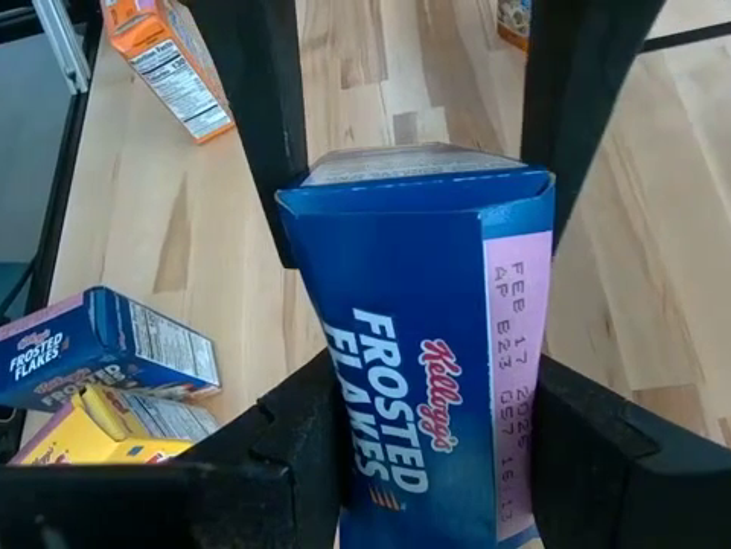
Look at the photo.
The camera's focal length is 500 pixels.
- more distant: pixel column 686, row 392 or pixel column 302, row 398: pixel column 686, row 392
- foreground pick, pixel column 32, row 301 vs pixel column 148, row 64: pixel column 148, row 64
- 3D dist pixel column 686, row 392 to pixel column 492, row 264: 293mm
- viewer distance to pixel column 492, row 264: 73mm
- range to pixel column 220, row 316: 393mm
